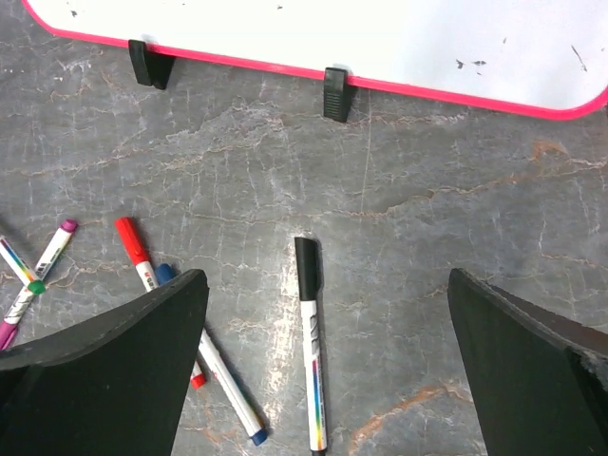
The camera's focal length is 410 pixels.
So which is further, the point at (575, 390) or the point at (497, 127)? the point at (497, 127)
Estimate the distance from the camera to the point at (586, 413). Report lengths in inches. No need to be exact. 3 inches
Tell me the distance between the black marker at pixel (311, 342) and the point at (193, 268). Report lengths in inches. No need to be exact. 4 inches
Let me know the depth of the black marker at pixel (311, 342). Report lengths in inches. No need to be exact. 10 inches
